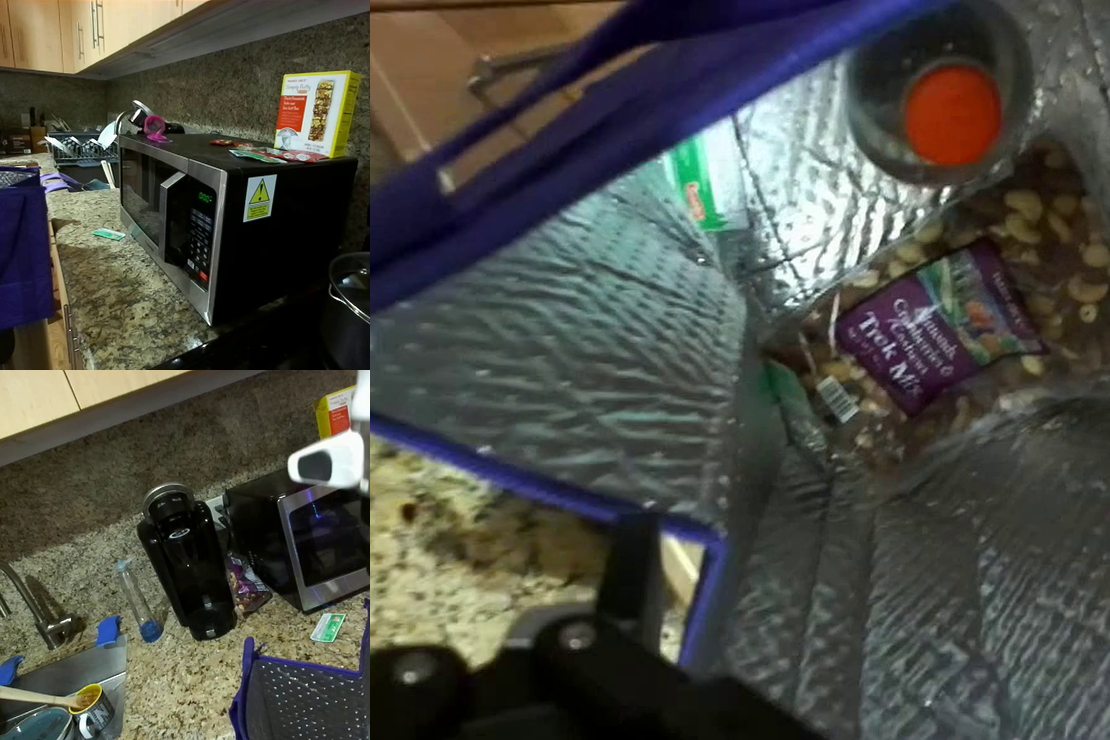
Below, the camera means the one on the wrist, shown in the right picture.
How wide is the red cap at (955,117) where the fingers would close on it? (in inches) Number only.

1.9

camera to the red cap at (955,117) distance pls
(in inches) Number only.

18.9

